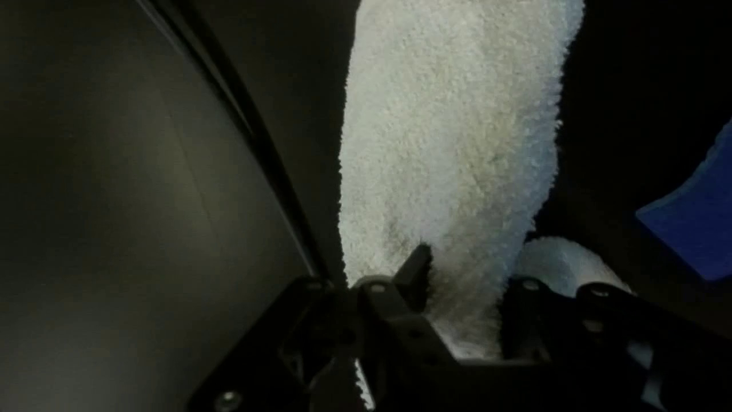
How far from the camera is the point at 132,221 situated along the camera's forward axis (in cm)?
29.1

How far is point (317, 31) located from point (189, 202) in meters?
0.140

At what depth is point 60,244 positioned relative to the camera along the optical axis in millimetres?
303

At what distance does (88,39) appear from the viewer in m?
0.246

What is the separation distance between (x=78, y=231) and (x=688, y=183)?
1.309 feet

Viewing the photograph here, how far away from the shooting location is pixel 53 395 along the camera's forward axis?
36.5cm

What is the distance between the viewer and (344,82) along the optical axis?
244 millimetres

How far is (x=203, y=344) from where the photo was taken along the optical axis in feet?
1.080

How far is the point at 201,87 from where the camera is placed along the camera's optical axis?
0.823ft

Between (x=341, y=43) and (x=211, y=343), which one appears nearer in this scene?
(x=341, y=43)

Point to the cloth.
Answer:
(452, 126)

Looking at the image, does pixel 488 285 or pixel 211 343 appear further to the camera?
pixel 211 343

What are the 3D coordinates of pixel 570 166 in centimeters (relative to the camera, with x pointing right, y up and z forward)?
(12.2, 2.5, 25.2)

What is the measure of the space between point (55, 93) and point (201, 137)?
0.093 m

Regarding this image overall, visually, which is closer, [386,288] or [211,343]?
[386,288]

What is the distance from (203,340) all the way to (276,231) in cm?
11.8

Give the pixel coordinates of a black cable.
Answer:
[252, 126]

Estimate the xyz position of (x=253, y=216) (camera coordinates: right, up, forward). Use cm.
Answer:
(-7.7, -0.5, 28.1)

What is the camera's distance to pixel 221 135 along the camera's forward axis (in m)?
0.261
